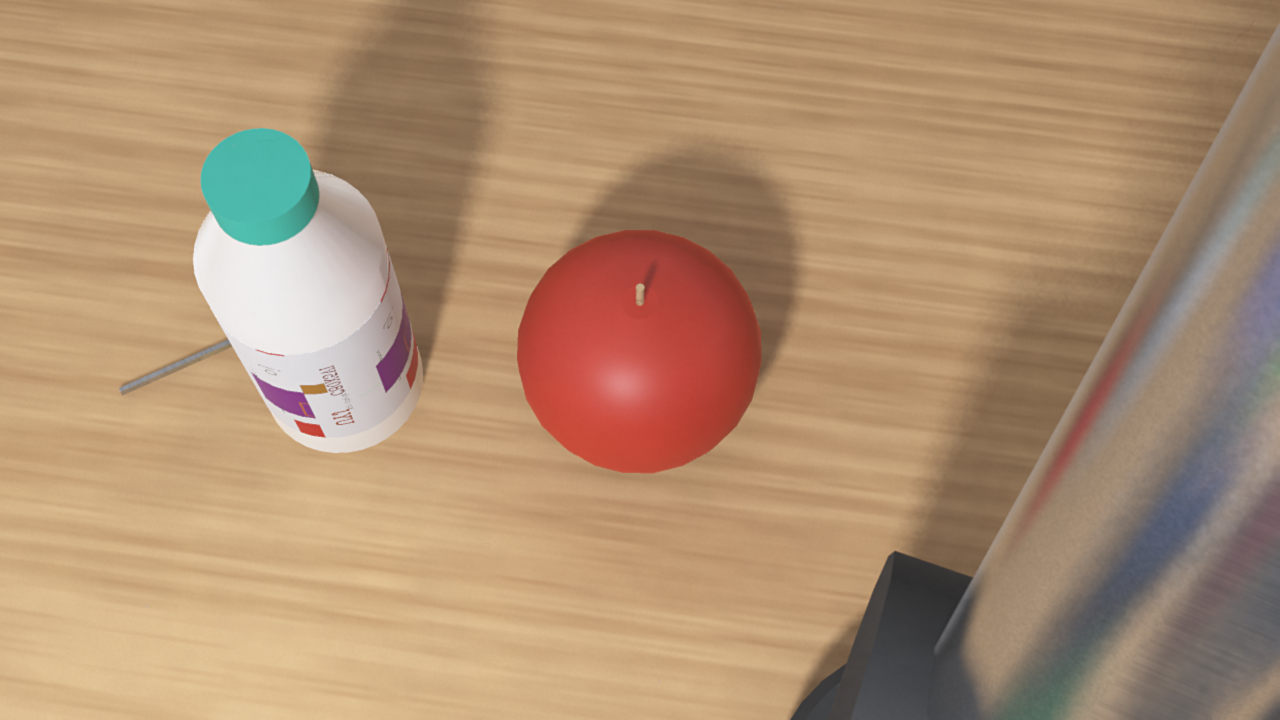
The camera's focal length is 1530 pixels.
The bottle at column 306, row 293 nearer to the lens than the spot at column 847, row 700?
No
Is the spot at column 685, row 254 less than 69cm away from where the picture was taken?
Yes
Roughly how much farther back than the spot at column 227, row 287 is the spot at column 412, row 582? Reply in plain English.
Roughly 7.7cm.
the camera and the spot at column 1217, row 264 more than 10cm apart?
Yes
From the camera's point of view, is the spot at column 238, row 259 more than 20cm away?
Yes
